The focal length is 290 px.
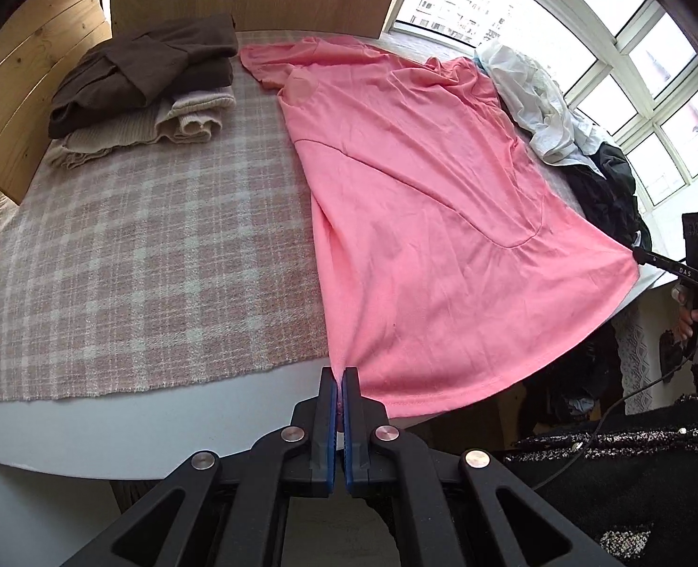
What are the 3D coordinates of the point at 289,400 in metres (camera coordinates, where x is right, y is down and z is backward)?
(-0.043, 0.085, -0.195)

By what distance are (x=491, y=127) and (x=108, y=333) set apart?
58.0cm

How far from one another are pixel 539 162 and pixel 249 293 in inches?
21.36

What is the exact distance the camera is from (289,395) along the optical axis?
0.645ft

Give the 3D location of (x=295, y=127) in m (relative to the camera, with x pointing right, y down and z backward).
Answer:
(-0.057, -0.172, -0.282)

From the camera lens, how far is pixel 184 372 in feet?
0.595

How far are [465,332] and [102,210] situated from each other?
0.363 meters

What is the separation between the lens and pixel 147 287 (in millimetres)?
194

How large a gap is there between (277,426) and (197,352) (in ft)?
0.263

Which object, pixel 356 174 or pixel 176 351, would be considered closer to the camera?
pixel 176 351

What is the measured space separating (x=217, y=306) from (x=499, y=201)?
0.336 m

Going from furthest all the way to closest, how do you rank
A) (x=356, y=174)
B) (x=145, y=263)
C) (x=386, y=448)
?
(x=356, y=174), (x=145, y=263), (x=386, y=448)

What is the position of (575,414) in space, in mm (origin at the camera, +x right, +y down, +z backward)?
(752, 413, -663)

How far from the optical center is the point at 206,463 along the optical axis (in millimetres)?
59

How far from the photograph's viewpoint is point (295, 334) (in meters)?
0.213

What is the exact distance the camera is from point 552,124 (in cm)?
42.1

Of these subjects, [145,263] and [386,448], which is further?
[145,263]

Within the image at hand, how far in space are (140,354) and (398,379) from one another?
19.5 centimetres

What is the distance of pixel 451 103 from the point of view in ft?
1.250

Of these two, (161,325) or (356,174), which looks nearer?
(161,325)

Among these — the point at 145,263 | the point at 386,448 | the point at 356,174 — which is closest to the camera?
the point at 386,448

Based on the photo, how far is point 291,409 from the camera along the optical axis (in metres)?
0.193

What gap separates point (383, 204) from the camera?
26.3cm
